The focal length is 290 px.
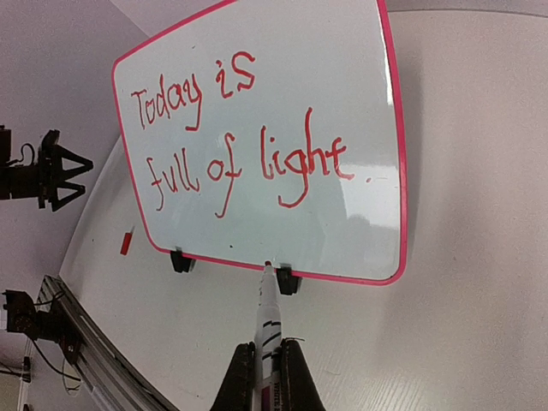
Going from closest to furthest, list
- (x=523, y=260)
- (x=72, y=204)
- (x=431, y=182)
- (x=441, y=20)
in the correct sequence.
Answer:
(x=523, y=260)
(x=431, y=182)
(x=441, y=20)
(x=72, y=204)

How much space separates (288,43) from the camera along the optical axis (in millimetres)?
219

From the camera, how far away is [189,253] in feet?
1.245

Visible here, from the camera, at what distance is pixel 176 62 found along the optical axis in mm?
278

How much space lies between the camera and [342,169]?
0.792 ft

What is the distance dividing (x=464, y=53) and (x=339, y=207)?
0.313 meters

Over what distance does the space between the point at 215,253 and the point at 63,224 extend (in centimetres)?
56.8

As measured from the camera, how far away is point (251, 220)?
0.309 m

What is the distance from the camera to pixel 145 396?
1.146 feet

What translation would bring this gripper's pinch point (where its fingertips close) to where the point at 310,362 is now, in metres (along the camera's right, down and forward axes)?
(0.044, 0.110, 0.181)

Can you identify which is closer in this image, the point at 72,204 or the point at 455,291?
the point at 455,291

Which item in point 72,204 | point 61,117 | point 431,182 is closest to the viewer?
point 431,182

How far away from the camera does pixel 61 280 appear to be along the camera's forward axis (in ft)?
2.051

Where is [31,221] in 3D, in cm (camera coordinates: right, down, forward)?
(-60.2, 3.8, 57.8)

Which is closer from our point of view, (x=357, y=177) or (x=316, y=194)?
(x=357, y=177)

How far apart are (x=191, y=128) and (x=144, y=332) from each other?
32.1 centimetres

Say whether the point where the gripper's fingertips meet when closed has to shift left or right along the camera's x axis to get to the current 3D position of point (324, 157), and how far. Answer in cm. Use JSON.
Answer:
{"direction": "right", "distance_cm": 4.8}

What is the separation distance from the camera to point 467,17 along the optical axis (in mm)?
333

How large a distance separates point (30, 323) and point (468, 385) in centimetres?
70.7

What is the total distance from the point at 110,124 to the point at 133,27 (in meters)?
0.302

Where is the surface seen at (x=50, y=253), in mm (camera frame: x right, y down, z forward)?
(-583, 127, 633)

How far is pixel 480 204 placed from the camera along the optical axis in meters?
0.247

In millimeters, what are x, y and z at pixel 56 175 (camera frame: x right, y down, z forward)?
(-349, -50, 395)

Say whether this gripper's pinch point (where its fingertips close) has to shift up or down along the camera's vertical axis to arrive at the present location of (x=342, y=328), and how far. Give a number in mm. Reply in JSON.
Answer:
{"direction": "down", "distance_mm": 71}

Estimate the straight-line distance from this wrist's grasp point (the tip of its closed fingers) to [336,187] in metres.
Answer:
0.181

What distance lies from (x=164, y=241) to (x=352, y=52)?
0.336 m

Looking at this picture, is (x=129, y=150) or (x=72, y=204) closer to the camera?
(x=129, y=150)
